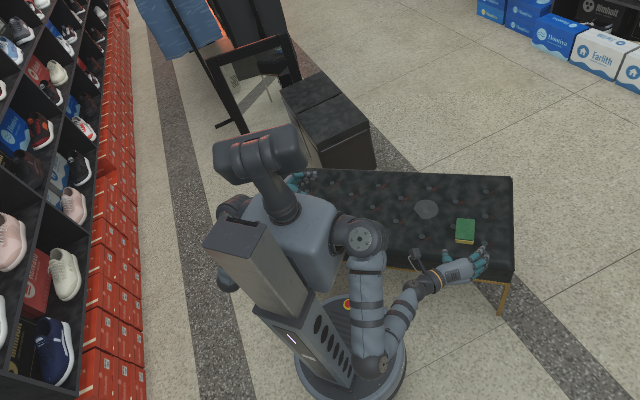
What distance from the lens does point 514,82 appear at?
246.8cm

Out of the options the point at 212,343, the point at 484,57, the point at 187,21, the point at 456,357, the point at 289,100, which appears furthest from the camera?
the point at 484,57

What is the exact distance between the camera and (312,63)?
3345 mm

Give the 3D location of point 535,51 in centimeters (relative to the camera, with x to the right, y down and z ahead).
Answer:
(159.0, -109.5, 262.4)

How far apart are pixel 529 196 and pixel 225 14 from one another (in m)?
2.324

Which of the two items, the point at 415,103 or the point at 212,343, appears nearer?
the point at 212,343

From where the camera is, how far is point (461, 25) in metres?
3.107

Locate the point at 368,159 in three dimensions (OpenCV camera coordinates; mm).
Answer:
(293, -245, 2153)

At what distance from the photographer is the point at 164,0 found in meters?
2.359

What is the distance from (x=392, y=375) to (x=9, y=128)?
2.352 m

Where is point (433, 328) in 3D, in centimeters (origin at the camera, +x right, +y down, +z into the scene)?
(50.4, 57.1, 158.0)

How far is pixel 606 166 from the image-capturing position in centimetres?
187.3

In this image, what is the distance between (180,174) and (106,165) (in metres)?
0.501

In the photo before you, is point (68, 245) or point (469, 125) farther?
point (469, 125)

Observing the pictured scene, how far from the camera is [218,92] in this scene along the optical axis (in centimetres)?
284.8

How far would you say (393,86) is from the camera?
9.166 ft

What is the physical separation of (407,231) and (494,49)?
2125 mm

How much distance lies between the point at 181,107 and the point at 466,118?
2582 mm

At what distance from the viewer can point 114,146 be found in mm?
2769

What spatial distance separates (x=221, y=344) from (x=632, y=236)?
2.000 meters

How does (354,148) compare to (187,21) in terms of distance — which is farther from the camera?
(187,21)

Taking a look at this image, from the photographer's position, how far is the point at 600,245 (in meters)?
1.624

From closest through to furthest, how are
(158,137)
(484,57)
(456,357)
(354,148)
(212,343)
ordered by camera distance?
(456,357) → (212,343) → (354,148) → (484,57) → (158,137)
